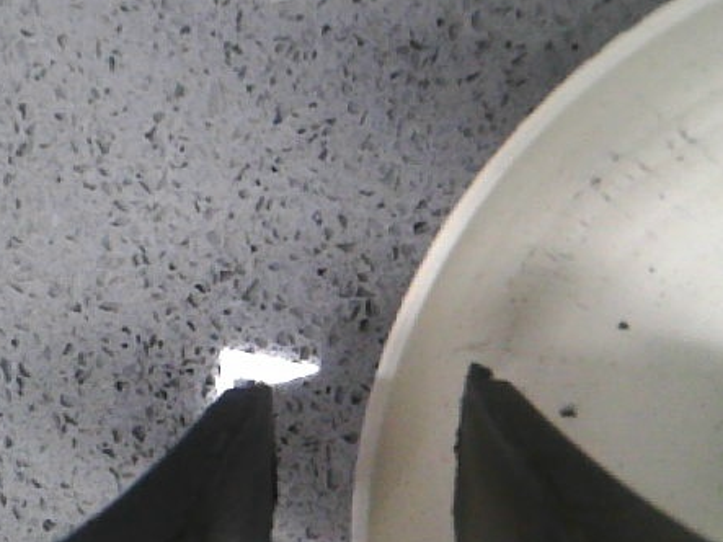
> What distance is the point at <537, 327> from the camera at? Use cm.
14.6 cm.
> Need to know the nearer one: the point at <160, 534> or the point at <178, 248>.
The point at <160, 534>.
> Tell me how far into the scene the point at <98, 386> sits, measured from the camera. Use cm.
16.3 cm.
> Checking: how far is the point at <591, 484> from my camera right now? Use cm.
8.6 cm.
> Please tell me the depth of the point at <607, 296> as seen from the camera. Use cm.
14.4 cm.
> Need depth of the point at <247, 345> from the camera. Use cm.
15.8 cm.
